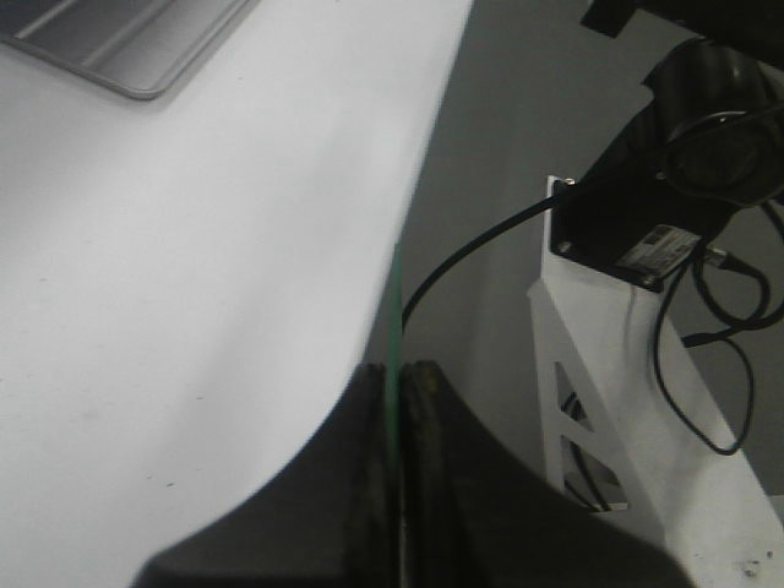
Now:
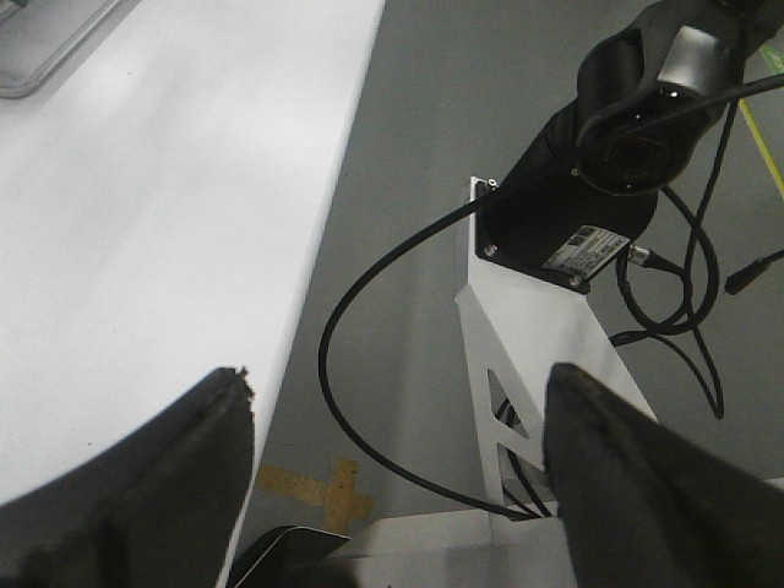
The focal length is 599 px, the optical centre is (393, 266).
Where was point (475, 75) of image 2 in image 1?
[555, 76]
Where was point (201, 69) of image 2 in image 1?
[301, 74]
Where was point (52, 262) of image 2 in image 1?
[177, 242]
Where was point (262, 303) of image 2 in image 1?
[351, 286]
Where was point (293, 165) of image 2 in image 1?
[380, 163]
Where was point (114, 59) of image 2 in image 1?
[227, 65]
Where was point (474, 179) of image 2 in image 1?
[552, 178]
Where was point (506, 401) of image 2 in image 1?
[573, 394]
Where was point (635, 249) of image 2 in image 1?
[711, 250]
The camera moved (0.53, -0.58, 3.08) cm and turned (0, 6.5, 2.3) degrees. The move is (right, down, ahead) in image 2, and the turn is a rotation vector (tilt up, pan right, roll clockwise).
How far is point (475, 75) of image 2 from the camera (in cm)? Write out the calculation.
Same point in image 1: (555, 76)
Lens distortion: small
Without the rotation = (555, 76) rotated by (0, -6.5, -2.3) degrees = (476, 75)
Parallax in x = 476 - 475 = 1 px, too small to triangulate
Estimated depth ≈ 190.7 cm
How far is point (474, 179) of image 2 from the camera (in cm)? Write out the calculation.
Same point in image 1: (552, 178)
Lens distortion: small
Without the rotation = (552, 178) rotated by (0, -6.5, -2.3) degrees = (478, 175)
Parallax in x = 478 - 474 = 4 px, too small to triangulate
Estimated depth ≈ 45.5 cm
